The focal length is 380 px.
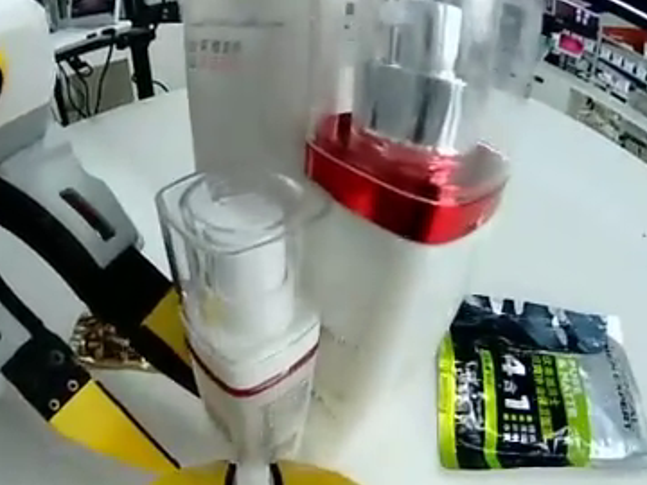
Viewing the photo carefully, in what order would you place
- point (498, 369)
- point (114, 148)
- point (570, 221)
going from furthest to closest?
point (114, 148) > point (570, 221) > point (498, 369)

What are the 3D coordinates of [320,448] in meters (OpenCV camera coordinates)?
(0.001, 0.079, 0.132)

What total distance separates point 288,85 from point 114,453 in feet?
0.379

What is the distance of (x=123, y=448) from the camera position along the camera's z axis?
0.093 metres

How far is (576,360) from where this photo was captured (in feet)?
0.614

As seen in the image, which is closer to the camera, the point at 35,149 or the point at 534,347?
the point at 35,149

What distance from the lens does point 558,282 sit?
0.250 metres

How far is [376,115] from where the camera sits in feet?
0.222

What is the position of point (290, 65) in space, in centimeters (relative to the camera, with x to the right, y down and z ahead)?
(-0.6, -4.0, 7.8)

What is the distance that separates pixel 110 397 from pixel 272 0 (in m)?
0.120

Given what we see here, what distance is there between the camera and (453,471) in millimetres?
138

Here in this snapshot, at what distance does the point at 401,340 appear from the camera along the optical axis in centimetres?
8.3

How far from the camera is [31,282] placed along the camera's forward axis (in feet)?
0.657

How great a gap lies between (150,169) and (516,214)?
1.128ft

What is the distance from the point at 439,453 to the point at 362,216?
131mm

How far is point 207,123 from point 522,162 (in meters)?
0.448

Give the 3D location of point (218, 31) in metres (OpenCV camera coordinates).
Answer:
(-0.024, -0.056, 0.084)

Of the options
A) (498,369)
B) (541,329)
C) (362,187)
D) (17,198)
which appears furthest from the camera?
(541,329)

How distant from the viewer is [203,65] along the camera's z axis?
92 mm

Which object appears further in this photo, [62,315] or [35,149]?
[62,315]

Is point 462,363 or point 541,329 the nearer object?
point 462,363

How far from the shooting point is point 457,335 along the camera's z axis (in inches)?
7.82

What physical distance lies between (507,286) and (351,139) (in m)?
0.211
